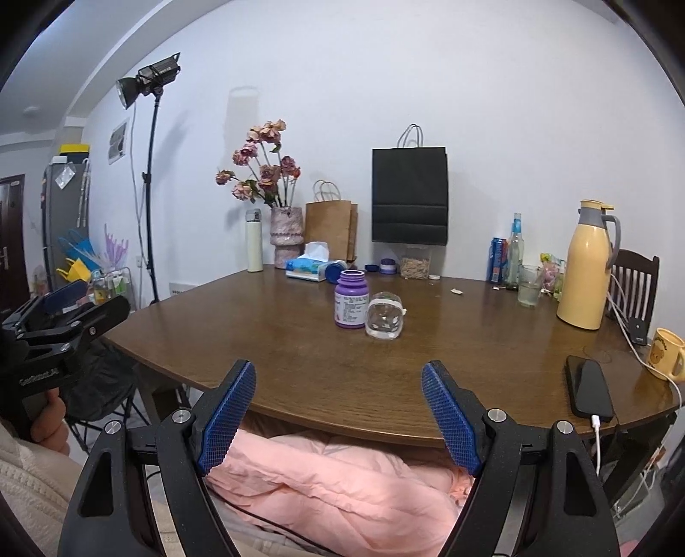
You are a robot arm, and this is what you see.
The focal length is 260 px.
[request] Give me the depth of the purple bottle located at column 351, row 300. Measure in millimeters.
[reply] 465 millimeters
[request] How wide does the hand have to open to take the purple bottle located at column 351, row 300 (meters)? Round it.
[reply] 0.06 meters
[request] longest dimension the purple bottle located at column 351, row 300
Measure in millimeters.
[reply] 108 millimeters
